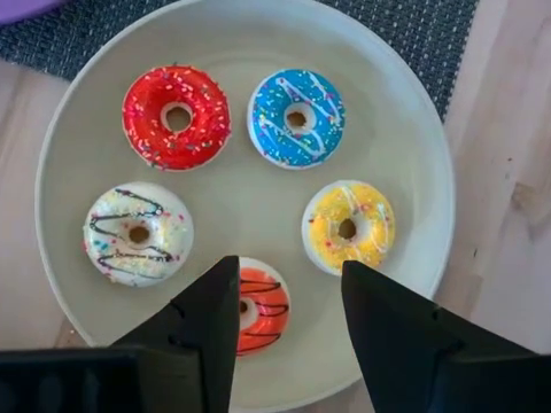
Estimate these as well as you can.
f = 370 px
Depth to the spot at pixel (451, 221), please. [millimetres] 193 millimetres.
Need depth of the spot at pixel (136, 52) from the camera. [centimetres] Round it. 16 centimetres.
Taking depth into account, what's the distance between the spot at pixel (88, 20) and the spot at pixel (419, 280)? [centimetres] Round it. 21 centimetres.
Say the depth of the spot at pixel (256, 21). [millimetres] 181 millimetres.
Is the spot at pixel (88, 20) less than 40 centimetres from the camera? Yep.
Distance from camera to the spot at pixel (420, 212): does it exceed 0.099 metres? Yep.
